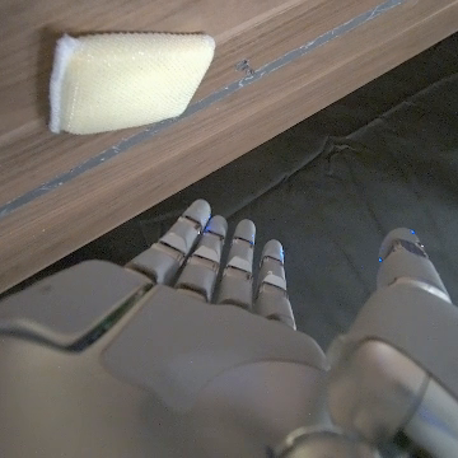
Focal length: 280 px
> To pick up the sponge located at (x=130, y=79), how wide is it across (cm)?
6.3 cm.
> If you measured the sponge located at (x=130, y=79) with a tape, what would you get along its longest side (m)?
0.102 m.
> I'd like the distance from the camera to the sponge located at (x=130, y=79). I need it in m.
0.178 m.
